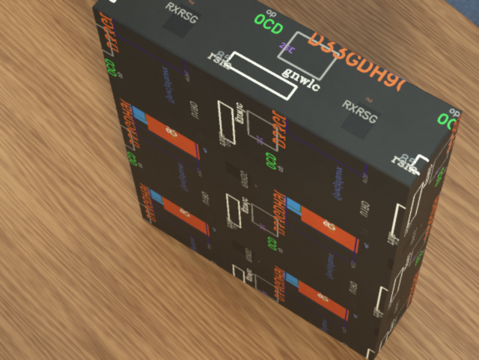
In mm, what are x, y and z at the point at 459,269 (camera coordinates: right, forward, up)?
(161, 863, -65)

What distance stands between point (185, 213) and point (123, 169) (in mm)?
106

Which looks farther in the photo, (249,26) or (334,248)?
(334,248)

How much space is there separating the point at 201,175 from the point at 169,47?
0.434ft

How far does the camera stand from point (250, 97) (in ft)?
2.033

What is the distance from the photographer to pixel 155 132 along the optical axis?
73.7 centimetres

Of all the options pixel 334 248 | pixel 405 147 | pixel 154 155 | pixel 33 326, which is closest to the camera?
pixel 405 147

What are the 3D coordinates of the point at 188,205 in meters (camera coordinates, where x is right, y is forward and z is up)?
(-0.034, 0.804, -0.017)

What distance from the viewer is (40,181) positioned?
90.7cm

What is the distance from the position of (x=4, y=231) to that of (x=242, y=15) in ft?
1.081

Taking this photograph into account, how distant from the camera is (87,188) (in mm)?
903

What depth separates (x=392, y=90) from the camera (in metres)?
0.617

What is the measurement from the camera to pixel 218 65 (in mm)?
628

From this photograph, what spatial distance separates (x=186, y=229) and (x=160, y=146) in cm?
11.3

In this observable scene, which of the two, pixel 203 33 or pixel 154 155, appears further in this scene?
pixel 154 155

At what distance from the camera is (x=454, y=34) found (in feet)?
3.137

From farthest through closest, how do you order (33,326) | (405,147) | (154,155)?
(33,326) > (154,155) > (405,147)

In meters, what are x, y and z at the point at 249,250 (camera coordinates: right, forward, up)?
(0.007, 0.804, -0.048)

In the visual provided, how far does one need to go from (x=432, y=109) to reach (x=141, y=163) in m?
0.249

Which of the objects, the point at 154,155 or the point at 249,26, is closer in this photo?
the point at 249,26

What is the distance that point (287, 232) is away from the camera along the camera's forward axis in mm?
737

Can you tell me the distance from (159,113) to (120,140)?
0.217 m

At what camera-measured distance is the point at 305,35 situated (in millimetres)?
635
